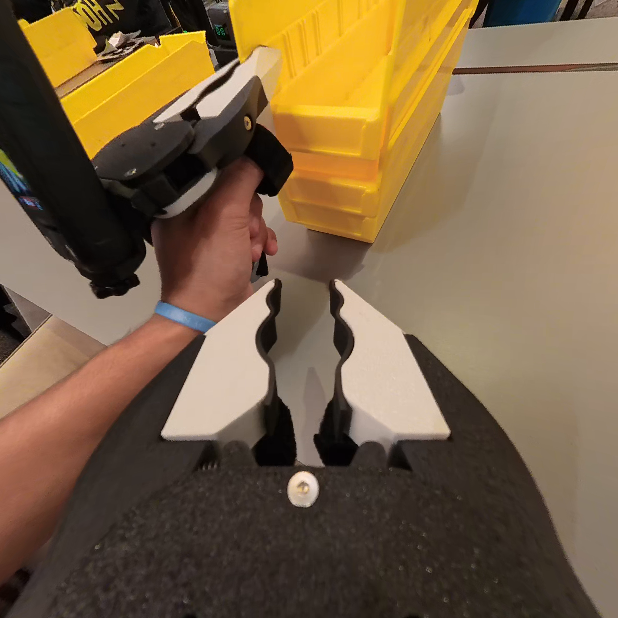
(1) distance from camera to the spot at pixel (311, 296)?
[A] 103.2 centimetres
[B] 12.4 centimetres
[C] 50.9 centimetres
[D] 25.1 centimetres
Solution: D
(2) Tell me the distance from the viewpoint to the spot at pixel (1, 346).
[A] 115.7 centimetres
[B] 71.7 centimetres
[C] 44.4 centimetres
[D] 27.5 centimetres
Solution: A
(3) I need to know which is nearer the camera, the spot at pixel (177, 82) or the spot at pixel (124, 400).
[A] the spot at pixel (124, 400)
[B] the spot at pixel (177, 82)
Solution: A
